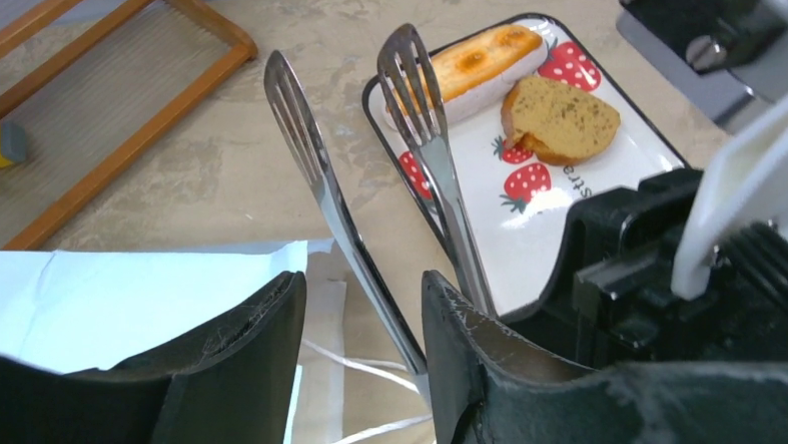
(1) If the goal is to get the tray at x=517, y=231 nearer the photo's vertical midline, should I tap its right or left side?
Solution: right
(2) Would the centre of the photo get closer to the tray at x=517, y=231 if the tray at x=517, y=231 were nudged slightly rightward?
Solution: no
